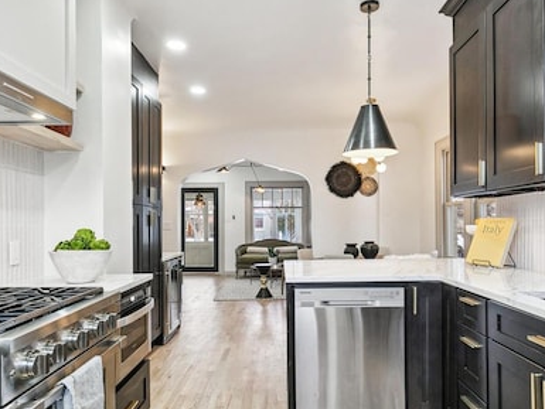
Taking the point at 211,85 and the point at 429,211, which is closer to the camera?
the point at 211,85

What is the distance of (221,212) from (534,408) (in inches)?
422

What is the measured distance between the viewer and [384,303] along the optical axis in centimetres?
250

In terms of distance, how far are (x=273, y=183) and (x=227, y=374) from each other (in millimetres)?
8642

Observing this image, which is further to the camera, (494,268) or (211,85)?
(211,85)

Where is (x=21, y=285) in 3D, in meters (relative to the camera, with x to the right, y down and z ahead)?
(-1.19, 0.39, 2.16)

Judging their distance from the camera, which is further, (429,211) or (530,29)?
(429,211)

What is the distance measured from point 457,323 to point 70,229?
2.22 meters

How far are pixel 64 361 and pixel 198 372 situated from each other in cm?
234

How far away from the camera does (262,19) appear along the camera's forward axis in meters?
3.76

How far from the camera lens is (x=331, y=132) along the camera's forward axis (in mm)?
7774

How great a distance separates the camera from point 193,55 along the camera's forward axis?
14.8 feet

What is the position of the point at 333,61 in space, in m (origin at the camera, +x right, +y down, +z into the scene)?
(0.61, -1.42, 4.73)

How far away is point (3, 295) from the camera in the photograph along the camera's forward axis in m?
1.75

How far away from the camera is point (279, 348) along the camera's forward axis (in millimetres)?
4349

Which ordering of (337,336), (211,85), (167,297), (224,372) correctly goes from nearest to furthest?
1. (337,336)
2. (224,372)
3. (167,297)
4. (211,85)

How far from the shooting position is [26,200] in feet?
8.21

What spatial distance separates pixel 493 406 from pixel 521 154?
1.16m

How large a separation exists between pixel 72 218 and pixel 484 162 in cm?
238

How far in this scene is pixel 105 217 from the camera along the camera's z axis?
276cm

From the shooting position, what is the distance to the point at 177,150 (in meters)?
7.97

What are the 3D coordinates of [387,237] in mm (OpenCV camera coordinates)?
(1883, 548, 7509)

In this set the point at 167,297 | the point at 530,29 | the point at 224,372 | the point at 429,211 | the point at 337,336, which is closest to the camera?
the point at 530,29
